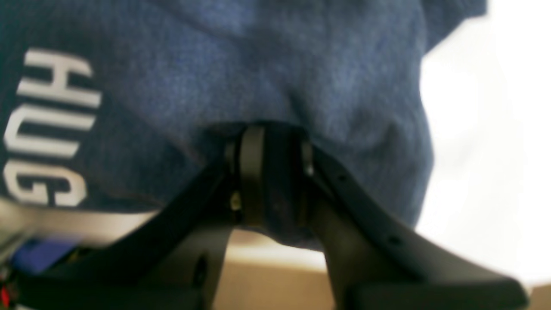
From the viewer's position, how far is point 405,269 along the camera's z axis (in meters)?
0.049
